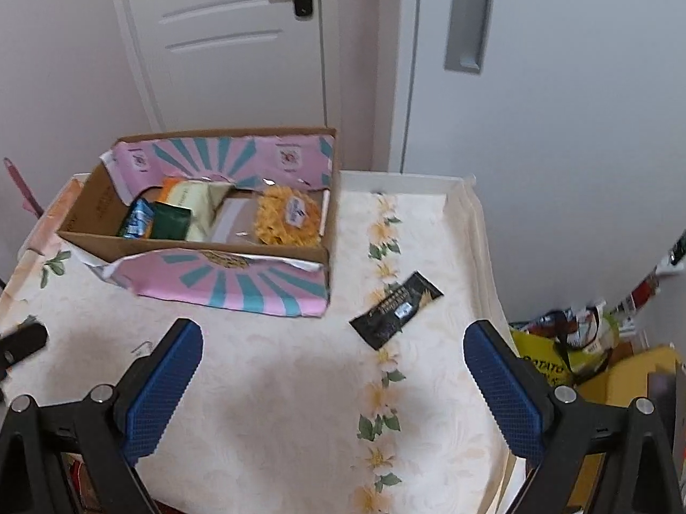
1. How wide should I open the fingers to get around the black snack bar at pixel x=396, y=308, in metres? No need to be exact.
0.03 m.
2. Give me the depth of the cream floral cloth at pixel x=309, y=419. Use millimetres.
255 mm.
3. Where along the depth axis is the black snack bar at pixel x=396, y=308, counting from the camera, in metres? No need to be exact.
0.32 m.
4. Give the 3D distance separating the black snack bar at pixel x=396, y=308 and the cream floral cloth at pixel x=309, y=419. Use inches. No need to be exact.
5 in.
